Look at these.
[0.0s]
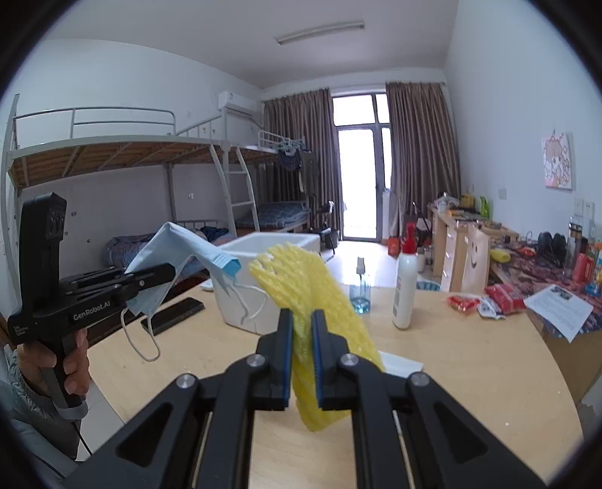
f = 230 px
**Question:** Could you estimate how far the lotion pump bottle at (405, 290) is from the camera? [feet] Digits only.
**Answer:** 1.2

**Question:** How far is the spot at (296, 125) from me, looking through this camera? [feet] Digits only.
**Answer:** 11.4

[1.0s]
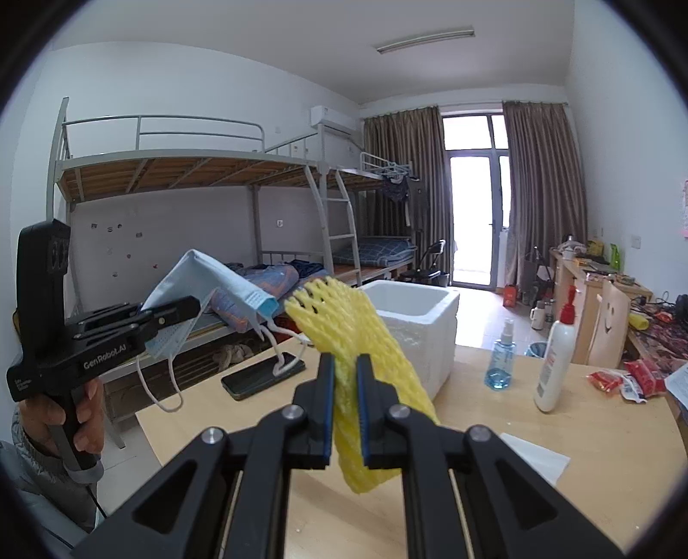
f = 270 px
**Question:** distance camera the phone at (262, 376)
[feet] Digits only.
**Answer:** 1.5

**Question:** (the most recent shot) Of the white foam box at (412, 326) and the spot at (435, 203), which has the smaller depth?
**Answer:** white foam box at (412, 326)

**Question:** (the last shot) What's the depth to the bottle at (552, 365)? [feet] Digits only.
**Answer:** 0.9

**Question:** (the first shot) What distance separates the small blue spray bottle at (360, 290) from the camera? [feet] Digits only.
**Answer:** 1.5

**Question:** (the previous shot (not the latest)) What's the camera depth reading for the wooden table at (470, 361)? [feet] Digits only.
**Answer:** 0.9

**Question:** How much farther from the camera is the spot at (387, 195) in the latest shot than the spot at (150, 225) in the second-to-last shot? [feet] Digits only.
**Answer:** 2.1

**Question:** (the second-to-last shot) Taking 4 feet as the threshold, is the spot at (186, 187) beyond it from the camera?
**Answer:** Yep.

